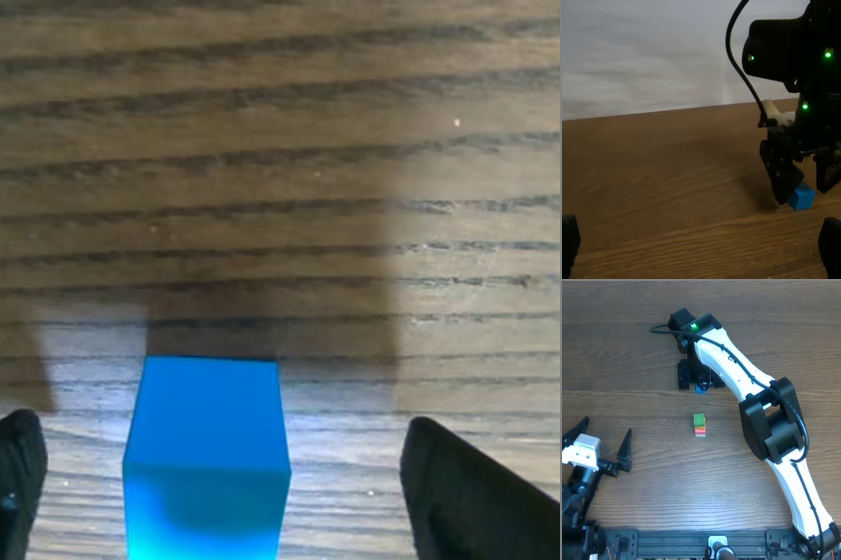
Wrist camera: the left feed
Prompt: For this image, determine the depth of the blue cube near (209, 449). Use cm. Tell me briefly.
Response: I'd say 8.0 cm.

